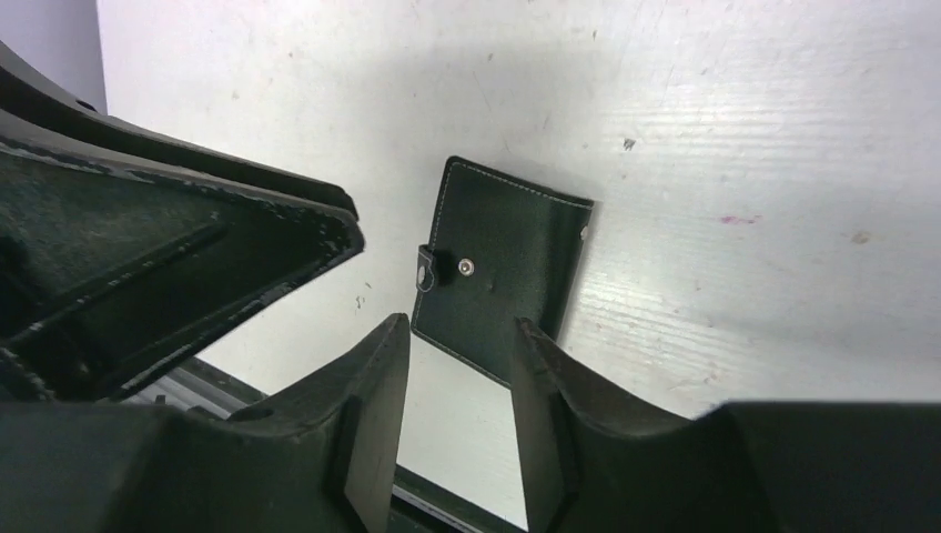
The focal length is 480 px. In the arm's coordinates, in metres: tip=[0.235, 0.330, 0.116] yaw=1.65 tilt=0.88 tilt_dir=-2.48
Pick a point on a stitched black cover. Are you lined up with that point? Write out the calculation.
Stitched black cover: at (507, 224)
Going straight down, the gripper lands at: (572, 274)
Error right in the picture ≈ -0.031 m
Error up in the picture ≈ 0.023 m
Picture right, in the arm's axes = (cos(yaw), sin(yaw)) = (cos(1.65), sin(1.65)) = (-0.079, 0.997)
Picture up, in the arm's axes = (-sin(yaw), cos(yaw)) = (-0.997, -0.079)
Move = error right × picture right + error up × picture up = -0.031 × (-0.079, 0.997) + 0.023 × (-0.997, -0.079) = (-0.020, -0.033) m
Target = tip + move = (0.235, 0.330) + (-0.020, -0.033) = (0.215, 0.297) m
Distance to move = √((-0.020)² + (-0.033)²) = 0.039 m
Lined up (within 0.02 m)? 0.039 ≥ 0.02, so no
